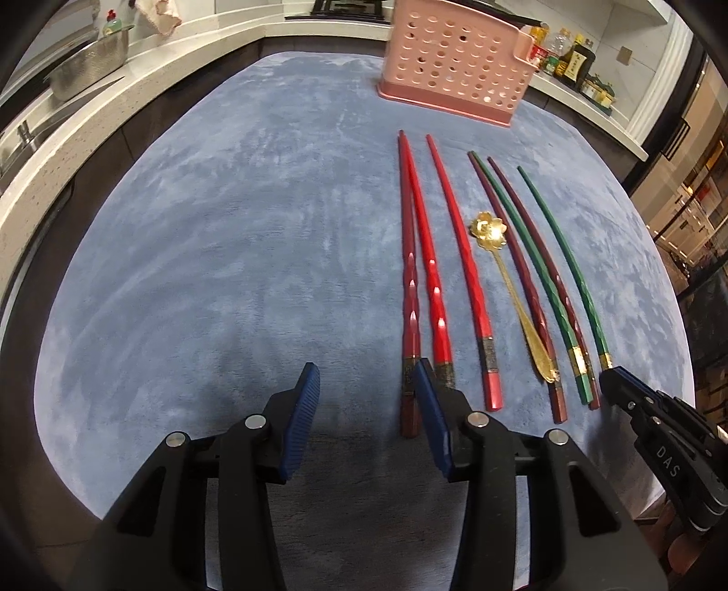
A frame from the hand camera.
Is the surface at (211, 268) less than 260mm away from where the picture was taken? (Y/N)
Y

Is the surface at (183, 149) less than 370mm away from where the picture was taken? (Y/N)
Y

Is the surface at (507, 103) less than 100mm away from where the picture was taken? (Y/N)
N

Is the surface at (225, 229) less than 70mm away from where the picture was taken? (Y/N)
N

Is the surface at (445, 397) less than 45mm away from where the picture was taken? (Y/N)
N

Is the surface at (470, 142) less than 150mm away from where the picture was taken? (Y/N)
N

